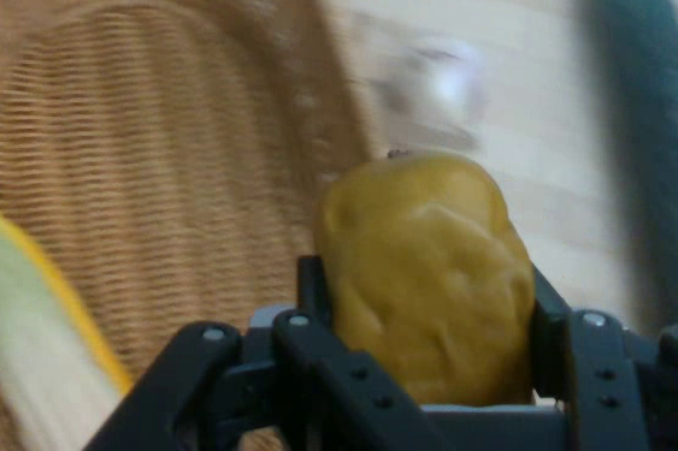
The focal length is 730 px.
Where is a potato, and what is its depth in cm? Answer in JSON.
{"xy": [429, 271], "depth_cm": 15.6}
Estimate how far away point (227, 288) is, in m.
0.375
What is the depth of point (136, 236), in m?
0.384
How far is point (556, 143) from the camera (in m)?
0.391
